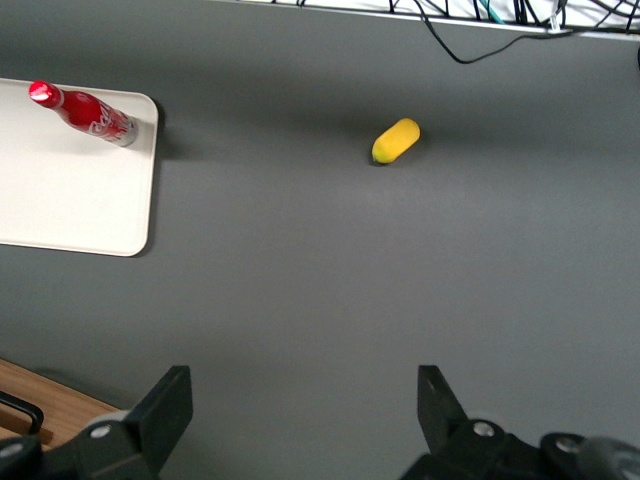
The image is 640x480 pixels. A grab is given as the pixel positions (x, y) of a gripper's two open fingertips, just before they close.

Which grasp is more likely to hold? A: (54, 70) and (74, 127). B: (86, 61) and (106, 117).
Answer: A

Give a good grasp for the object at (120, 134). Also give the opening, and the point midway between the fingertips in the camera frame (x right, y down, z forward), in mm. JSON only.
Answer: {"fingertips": [[51, 121], [73, 86]], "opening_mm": 53, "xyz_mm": [-331, -172, 481]}

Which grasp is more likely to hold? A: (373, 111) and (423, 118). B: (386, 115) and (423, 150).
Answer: B

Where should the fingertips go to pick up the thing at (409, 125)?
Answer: [[382, 128], [406, 158]]

